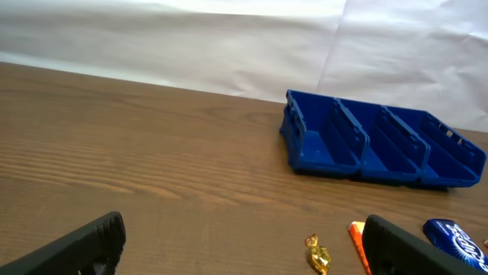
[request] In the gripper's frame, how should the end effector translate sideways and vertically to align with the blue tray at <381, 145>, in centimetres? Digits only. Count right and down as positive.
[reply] (24.0, 14.0)
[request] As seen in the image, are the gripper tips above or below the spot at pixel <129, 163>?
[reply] below
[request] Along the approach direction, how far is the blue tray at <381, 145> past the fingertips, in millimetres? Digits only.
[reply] 343
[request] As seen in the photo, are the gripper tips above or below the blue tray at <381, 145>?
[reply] below
